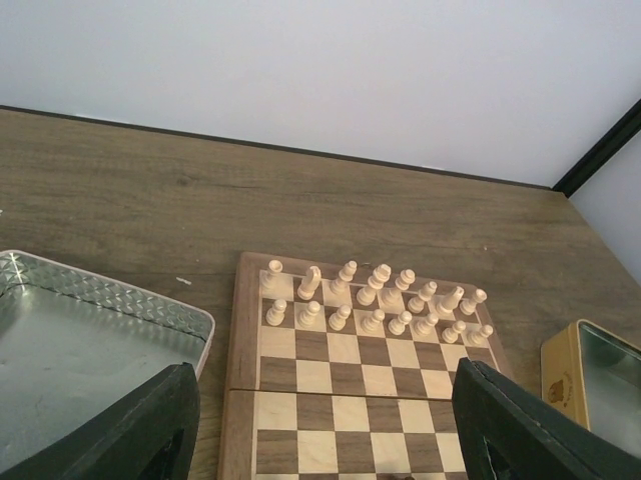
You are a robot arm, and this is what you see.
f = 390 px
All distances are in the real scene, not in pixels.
Straight-line distance, the spot at (70, 272) to the spot at (242, 63): 33.7 centimeters.
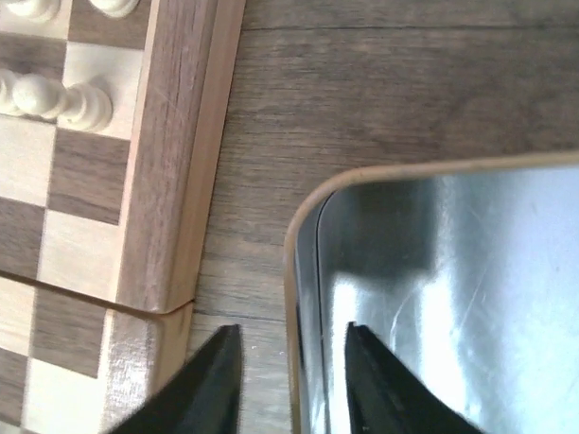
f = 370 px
Straight-line distance, the spot at (462, 87) to the spot at (63, 256): 15.3 centimeters.
